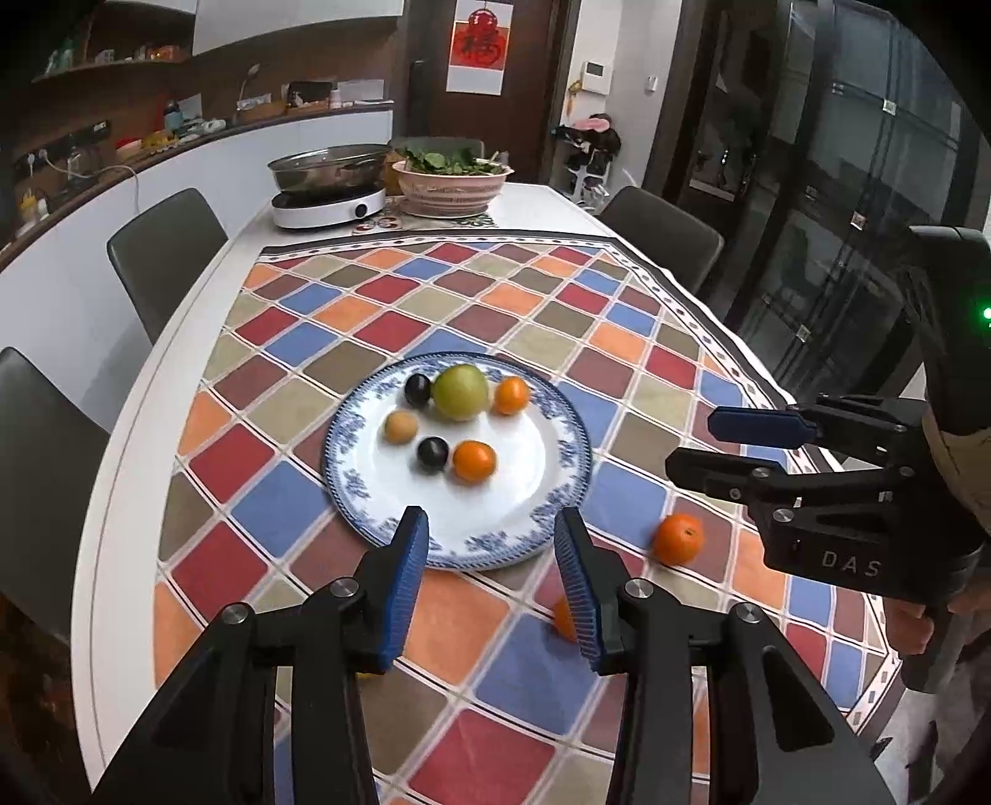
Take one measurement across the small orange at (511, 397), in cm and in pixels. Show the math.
True size: about 3.6 cm
Edge pixels: (509, 416), (515, 376)
Apparent size = sqrt((515 - 509)^2 + (416 - 376)^2) = 40 px
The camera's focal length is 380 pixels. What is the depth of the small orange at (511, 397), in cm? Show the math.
Depth = focal length * true size / apparent size = 380 * 3.6 / 40 = 34.2 cm
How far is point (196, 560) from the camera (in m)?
0.21
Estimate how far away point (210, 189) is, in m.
1.11
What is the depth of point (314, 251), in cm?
55.7
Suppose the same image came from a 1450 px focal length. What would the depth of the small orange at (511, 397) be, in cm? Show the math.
Depth = focal length * true size / apparent size = 1450 * 3.6 / 40 = 130.5 cm
